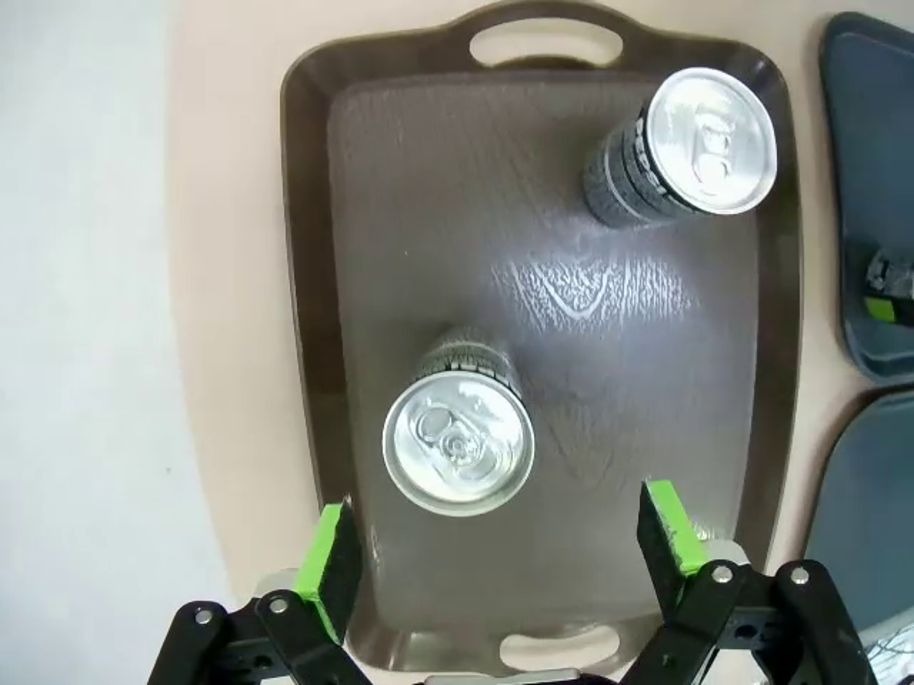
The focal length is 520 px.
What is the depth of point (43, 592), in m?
0.353
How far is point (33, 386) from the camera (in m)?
0.303
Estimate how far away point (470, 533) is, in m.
0.310
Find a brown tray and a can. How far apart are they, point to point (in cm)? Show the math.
Brown tray: pixel (436, 213), depth: about 27.4 cm
Can: pixel (459, 448), depth: about 17.4 cm
Difference across the image: about 10.8 cm
Depth difference = 27.4 - 17.4 = 10.0 cm
Total distance = sqrt(difference across the image^2 + depth difference^2) = sqrt(10.8^2 + 10.0^2) = 14.7 cm
